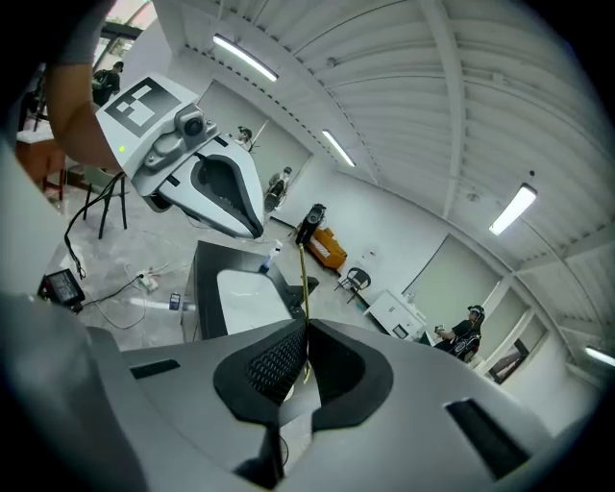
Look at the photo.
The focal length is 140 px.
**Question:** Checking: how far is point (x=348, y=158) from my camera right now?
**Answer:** 105.4 inches

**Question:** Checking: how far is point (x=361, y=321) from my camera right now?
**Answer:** 97.5 inches

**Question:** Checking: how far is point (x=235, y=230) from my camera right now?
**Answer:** 4.9 inches

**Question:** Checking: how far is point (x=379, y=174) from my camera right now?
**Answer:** 121.1 inches

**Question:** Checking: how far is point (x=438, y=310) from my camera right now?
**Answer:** 87.8 inches

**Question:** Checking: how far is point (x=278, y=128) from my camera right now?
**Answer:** 124.1 inches

